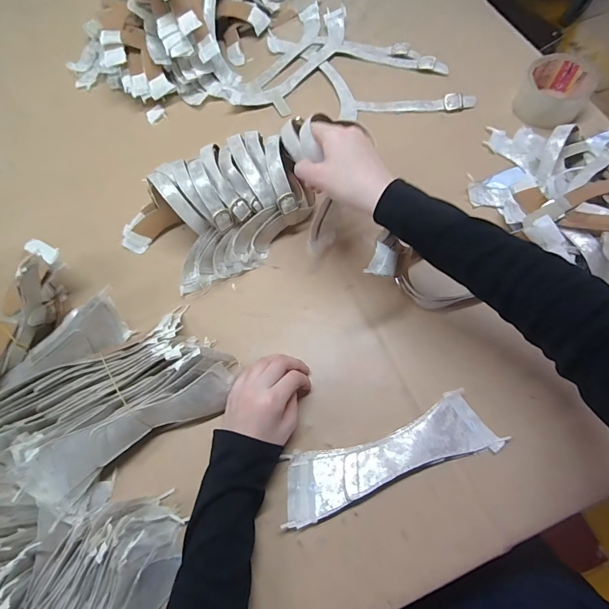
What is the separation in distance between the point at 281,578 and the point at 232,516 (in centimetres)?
8.3

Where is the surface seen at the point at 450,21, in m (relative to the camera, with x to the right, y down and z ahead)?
(0.246, -0.476, 0.671)

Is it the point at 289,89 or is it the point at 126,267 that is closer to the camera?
the point at 126,267

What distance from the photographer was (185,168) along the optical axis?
0.47m

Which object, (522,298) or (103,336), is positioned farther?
(103,336)

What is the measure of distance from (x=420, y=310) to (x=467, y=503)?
0.700 ft

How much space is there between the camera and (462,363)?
1.452 feet

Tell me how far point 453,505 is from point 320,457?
141 millimetres

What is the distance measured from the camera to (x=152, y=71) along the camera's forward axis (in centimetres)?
59.3

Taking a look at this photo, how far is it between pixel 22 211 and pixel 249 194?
36.4 centimetres

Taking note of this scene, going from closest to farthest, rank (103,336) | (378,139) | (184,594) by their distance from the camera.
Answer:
(184,594) → (103,336) → (378,139)

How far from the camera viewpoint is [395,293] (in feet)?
1.56

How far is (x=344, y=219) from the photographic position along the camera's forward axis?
19.67 inches

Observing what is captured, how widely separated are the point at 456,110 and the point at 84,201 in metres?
0.58

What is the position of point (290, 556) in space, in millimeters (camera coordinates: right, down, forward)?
(-14, 250, 366)

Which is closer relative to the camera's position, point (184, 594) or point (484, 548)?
point (184, 594)

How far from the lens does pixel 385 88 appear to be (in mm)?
620

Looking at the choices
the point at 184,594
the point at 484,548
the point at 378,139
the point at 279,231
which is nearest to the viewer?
the point at 184,594

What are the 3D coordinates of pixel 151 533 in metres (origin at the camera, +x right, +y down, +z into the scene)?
(-0.148, 0.221, 0.354)

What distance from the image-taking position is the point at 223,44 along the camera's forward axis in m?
0.66

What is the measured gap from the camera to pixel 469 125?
0.59 metres

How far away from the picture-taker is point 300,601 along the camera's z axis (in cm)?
34.8

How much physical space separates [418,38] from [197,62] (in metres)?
0.37
